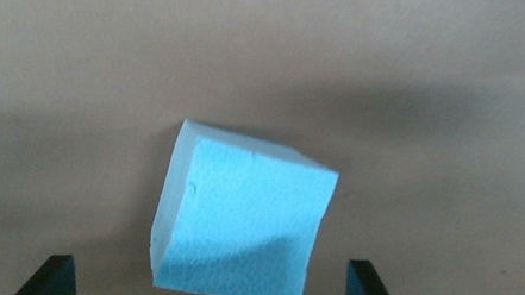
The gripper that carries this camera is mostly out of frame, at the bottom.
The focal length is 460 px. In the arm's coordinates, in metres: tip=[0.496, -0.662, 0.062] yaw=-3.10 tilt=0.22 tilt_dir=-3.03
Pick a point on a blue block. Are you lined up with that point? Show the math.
Blue block: at (243, 217)
Where the gripper would land: (211, 286)
Error right in the image ~ 0.011 m
Error up in the image ~ 0.026 m
Image right, in the arm's axes = (cos(yaw), sin(yaw)) = (cos(-3.10), sin(-3.10)) = (-0.999, -0.042)
Image up, in the arm's axes = (-sin(yaw), cos(yaw)) = (0.042, -0.999)
Move = error right * image right + error up * image up = 0.011 * (-0.999, -0.042) + 0.026 * (0.042, -0.999) = (-0.010, -0.026) m
Goal = tip + move = (0.496, -0.662) + (-0.010, -0.026) = (0.486, -0.688) m
Distance to move = sqrt((-0.010)**2 + (-0.026)**2) = 0.028 m
Lined up (within 0.02 m)? 0.028 >= 0.02, so no
